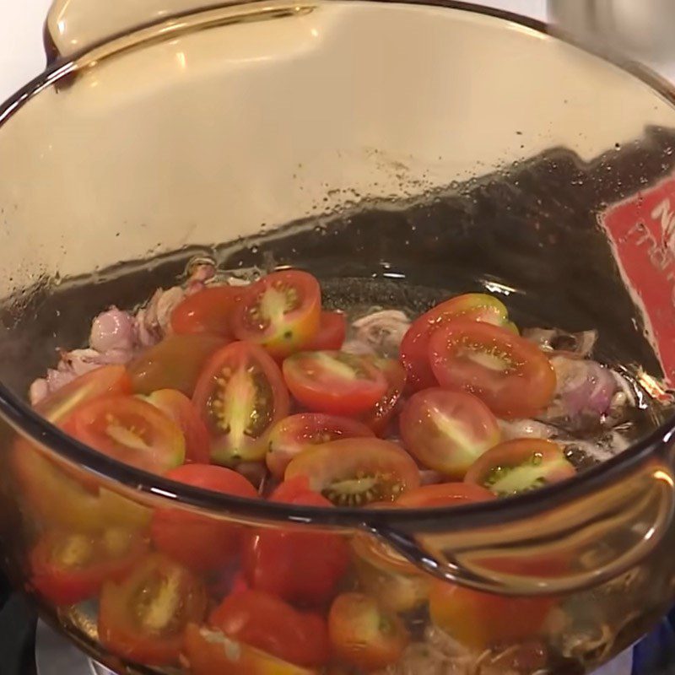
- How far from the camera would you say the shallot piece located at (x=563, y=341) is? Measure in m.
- About 0.580 m
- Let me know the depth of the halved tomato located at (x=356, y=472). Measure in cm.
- About 45.2 cm
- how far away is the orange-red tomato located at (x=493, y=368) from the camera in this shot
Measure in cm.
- About 52.4 cm
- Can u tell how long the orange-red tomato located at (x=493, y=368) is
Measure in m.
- About 0.041 m
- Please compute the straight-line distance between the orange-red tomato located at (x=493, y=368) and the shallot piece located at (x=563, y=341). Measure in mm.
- About 64 mm
